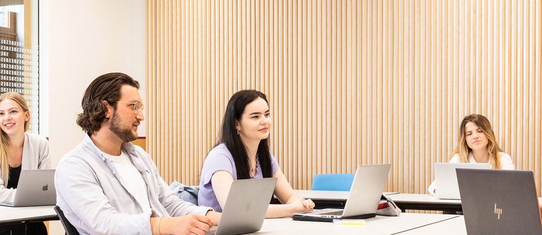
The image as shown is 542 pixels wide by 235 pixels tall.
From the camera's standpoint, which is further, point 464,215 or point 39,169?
point 39,169

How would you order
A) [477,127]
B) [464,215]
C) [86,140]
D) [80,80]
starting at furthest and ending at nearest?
[80,80]
[477,127]
[86,140]
[464,215]

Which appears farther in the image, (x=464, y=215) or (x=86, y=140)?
(x=86, y=140)

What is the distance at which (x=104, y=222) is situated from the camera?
2.64 meters

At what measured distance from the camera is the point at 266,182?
2.70 metres

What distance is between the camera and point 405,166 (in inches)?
241

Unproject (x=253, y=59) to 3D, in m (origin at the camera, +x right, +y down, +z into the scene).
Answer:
(-0.16, -0.51, 6.68)

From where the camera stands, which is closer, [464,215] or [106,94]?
[464,215]

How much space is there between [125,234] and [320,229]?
761 mm

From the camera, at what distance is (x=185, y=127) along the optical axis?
6925 millimetres

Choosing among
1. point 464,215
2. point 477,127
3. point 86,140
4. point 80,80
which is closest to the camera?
point 464,215

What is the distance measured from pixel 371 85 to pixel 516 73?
1120 millimetres

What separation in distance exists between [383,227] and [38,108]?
387 centimetres

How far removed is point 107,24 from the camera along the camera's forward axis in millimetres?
6784

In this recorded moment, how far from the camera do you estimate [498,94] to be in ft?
19.3

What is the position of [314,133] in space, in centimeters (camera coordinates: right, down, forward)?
(37, 13, 648)

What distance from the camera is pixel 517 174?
207 cm

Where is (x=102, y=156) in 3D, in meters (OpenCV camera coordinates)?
(-0.64, 0.15, 2.87)

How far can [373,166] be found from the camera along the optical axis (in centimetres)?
325

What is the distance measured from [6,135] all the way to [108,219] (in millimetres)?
1967

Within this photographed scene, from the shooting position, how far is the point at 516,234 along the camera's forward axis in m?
2.17

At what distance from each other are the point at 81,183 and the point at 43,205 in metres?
1.38

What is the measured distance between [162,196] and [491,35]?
358cm
